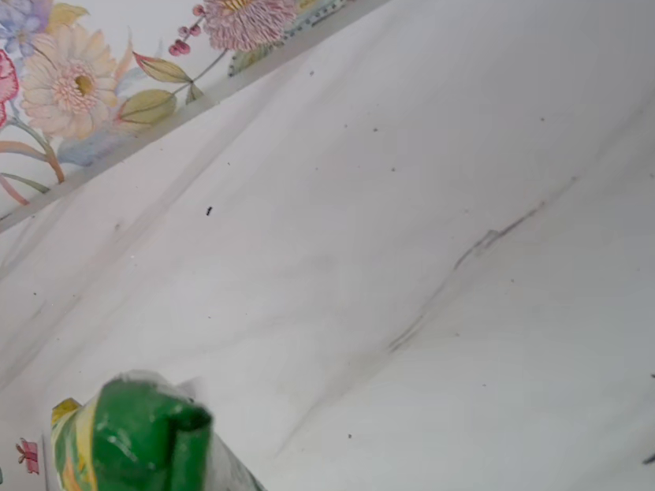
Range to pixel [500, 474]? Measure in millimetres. 333mm
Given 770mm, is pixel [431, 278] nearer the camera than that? Yes
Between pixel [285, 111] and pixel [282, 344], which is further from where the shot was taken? Pixel [285, 111]
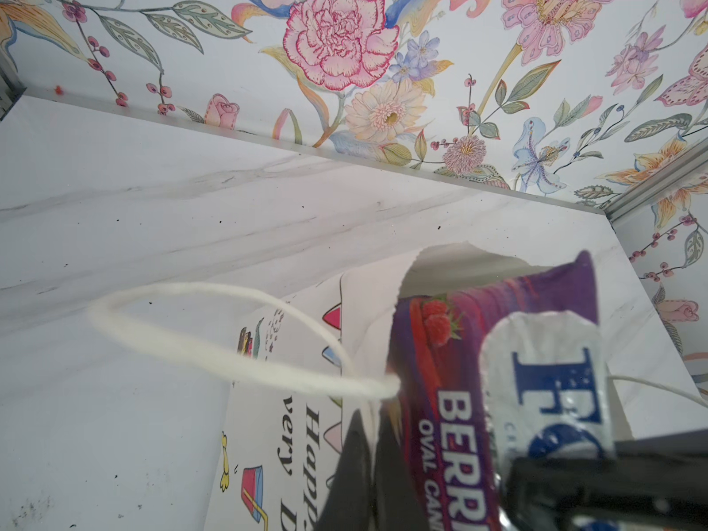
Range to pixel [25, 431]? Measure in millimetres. 278mm
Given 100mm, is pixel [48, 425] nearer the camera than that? No
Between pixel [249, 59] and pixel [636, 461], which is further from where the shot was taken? Pixel [249, 59]
